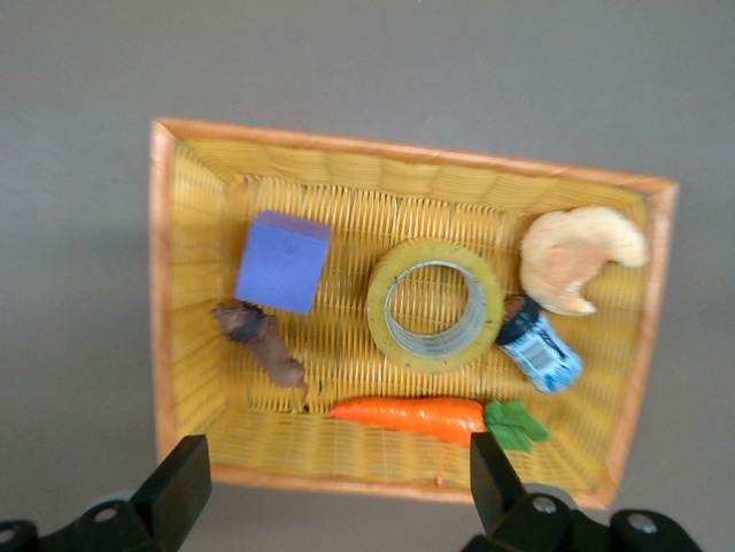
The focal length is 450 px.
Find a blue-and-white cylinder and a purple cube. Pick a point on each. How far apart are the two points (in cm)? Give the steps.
Blue-and-white cylinder: at (540, 351), depth ≈ 37.6 cm
Purple cube: at (281, 261), depth ≈ 33.6 cm
Difference in the image plane ≈ 22.4 cm
Depth difference = 37.6 - 33.6 = 4.0 cm
Straight-line distance = sqrt(difference in the image plane^2 + depth difference^2) = sqrt(22.4^2 + 4.0^2) = 22.8 cm
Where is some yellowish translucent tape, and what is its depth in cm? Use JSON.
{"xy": [435, 304], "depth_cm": 41.1}
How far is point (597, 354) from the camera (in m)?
0.394
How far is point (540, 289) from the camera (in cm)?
37.7
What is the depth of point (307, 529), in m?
0.448
